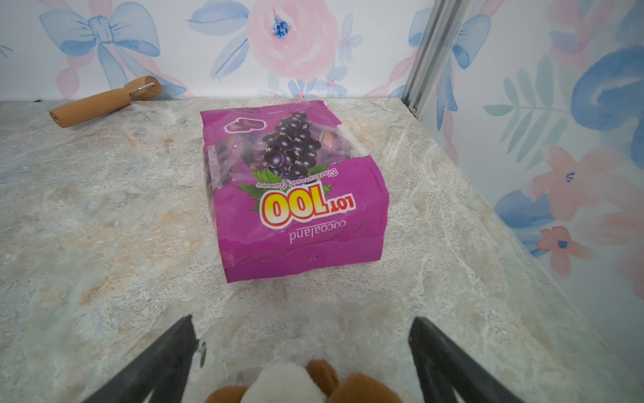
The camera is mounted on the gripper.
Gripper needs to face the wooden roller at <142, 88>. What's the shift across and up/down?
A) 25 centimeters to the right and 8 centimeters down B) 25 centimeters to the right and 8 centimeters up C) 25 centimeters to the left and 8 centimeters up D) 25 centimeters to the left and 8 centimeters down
C)
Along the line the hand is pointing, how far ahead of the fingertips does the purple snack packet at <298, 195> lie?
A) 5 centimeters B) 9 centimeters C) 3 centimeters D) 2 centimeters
B)
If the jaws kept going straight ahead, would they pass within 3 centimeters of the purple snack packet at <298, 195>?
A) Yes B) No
A)
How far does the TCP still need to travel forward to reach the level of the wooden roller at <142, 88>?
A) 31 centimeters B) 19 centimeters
A)
